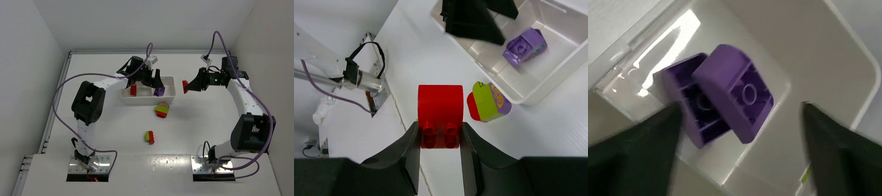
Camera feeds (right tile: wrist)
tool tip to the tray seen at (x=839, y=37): 3.8 in
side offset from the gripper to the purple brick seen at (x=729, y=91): Left by 0.3 in
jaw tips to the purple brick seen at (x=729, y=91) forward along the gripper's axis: 0.8 in
